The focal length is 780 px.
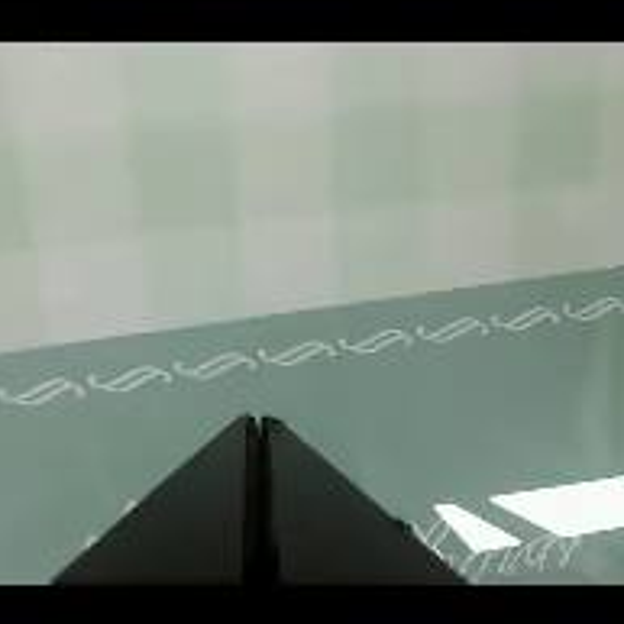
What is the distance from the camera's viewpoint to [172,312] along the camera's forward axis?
30.4 centimetres

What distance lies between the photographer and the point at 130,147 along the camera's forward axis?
0.28 metres

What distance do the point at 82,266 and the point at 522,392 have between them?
19.9 centimetres

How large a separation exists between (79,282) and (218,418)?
0.261 ft

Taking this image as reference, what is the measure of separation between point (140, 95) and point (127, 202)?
39 millimetres

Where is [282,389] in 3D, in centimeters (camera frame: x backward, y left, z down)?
(-32.4, 1.2, 3.2)

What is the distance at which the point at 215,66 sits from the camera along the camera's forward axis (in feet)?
0.94

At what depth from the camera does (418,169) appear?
316 millimetres

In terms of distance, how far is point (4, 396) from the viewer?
0.970ft

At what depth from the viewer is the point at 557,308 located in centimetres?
34.8

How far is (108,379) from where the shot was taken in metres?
0.30

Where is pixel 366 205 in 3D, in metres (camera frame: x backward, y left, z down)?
(-0.314, -0.022, -0.043)

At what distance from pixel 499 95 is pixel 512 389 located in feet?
0.42

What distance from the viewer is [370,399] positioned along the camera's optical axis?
335 millimetres

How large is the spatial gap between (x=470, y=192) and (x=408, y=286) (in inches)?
1.80

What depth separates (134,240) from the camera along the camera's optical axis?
0.29 metres

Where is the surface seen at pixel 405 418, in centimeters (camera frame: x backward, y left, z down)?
(-34.2, -4.1, 4.7)

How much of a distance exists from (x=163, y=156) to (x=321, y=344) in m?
0.10
